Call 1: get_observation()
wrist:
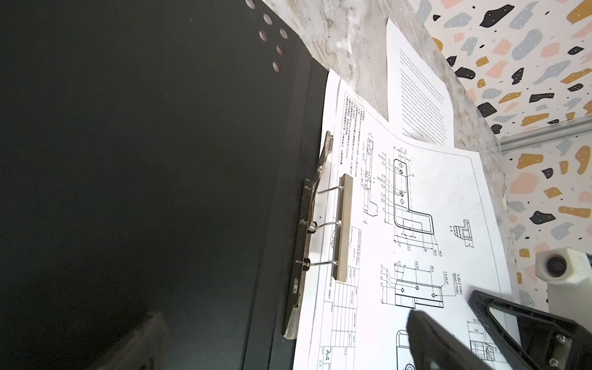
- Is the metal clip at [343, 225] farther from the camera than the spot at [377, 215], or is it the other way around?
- The spot at [377, 215].
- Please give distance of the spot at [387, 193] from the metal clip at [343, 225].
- 10.9 cm.
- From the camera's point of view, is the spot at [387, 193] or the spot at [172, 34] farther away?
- The spot at [387, 193].
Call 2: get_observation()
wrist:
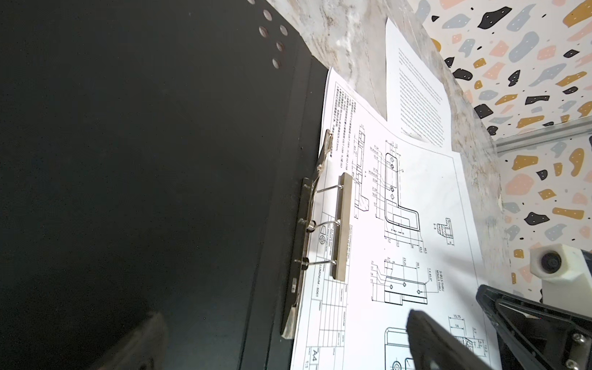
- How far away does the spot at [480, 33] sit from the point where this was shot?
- 46.5 cm.
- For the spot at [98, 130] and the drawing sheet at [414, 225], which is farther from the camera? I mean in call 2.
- The drawing sheet at [414, 225].
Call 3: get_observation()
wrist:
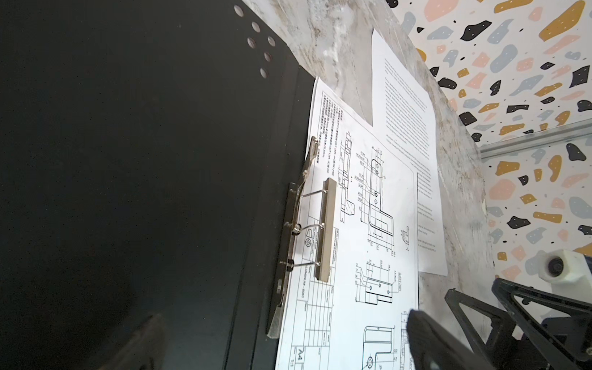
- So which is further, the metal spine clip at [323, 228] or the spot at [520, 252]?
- The spot at [520, 252].
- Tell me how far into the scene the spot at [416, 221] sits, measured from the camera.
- 33.0 cm.
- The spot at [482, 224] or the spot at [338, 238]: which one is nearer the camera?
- The spot at [338, 238].
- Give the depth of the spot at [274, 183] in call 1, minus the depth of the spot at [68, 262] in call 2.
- 7.2 cm.
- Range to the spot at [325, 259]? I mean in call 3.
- 16.5 cm.
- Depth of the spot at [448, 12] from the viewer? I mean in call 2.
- 43.9 cm.
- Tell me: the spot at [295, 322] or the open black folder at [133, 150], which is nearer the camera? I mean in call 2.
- The open black folder at [133, 150].
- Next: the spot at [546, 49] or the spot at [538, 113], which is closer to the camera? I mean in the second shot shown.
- The spot at [546, 49].
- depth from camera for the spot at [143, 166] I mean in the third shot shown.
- 11.4 cm.
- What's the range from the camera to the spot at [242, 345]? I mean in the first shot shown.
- 12.5 cm.
